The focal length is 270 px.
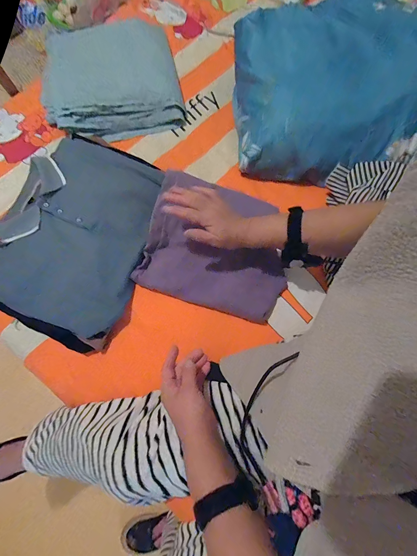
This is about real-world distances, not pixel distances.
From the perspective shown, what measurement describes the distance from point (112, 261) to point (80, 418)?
0.968 feet

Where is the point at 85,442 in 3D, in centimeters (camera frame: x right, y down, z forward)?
(-20.0, 26.8, 43.4)

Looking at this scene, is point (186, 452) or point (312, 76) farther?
point (312, 76)

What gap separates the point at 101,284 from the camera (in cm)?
51.7

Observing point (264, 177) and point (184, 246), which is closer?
point (184, 246)

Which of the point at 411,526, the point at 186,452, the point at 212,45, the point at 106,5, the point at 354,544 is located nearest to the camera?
the point at 411,526

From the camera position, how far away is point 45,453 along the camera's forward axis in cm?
50.7

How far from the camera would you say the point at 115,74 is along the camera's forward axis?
0.65 m

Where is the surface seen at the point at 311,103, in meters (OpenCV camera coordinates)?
(0.211, -0.356, 0.541)

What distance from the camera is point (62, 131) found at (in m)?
0.65

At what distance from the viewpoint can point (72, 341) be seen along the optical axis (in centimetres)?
50.8

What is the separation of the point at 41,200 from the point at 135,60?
43.1 centimetres

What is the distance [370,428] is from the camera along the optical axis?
0.18 m

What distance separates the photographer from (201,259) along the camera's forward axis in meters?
0.53

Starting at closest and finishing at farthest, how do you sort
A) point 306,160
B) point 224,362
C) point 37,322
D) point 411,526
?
point 411,526 < point 224,362 < point 37,322 < point 306,160

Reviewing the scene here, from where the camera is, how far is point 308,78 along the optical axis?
53.8cm

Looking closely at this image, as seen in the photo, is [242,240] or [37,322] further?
[37,322]

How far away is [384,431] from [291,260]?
0.33m

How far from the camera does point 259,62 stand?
57.3 cm

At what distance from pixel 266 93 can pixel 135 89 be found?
1.044 feet

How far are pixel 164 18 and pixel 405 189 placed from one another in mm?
980

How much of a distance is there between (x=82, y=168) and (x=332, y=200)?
549 mm

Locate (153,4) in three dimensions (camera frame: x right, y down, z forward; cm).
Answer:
(-16.8, -83.0, 80.6)
